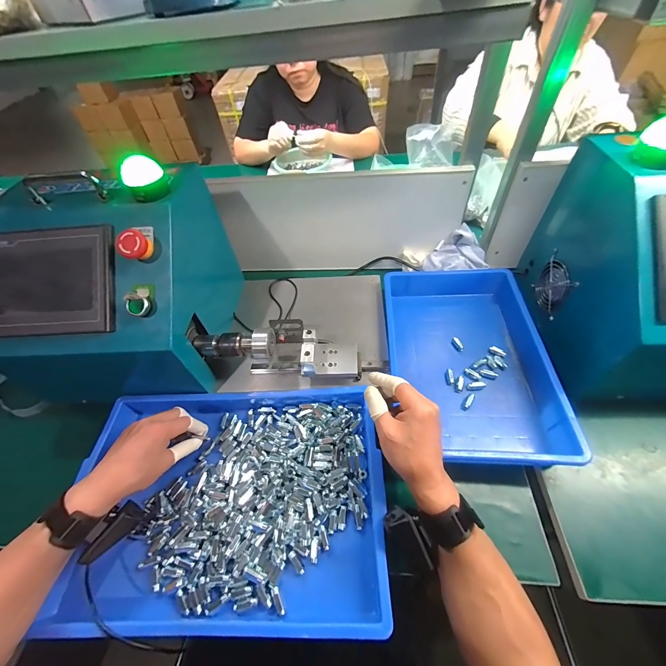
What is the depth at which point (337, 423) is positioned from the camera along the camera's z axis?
47.7 centimetres

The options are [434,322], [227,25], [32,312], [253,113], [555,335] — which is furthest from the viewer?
[253,113]

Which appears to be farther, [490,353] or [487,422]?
[490,353]

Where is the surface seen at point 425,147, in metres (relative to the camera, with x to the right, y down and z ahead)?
(0.287, -0.575, 0.939)

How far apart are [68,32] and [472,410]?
721 millimetres

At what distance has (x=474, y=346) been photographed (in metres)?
0.556

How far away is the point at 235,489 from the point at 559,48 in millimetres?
762

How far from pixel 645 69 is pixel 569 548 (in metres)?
2.640

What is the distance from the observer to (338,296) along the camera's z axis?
0.650m

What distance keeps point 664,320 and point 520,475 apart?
26.3cm

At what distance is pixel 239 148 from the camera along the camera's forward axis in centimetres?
108.9

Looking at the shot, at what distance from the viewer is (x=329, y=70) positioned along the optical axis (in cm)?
104.9

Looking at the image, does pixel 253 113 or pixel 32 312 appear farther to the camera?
pixel 253 113

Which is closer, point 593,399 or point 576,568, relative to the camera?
point 576,568

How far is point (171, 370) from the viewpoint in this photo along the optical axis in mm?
479

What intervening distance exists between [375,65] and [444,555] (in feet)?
7.389

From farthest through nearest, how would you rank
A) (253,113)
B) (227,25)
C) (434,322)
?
(253,113) → (434,322) → (227,25)

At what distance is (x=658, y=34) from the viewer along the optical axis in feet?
5.344

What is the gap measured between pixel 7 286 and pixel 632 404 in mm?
929

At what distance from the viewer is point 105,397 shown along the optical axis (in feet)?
1.769

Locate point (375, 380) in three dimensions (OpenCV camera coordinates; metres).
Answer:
(0.056, 0.063, 0.403)

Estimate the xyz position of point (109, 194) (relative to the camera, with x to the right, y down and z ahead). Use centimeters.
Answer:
(-31.7, -19.6, 43.0)

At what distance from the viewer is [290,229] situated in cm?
70.4
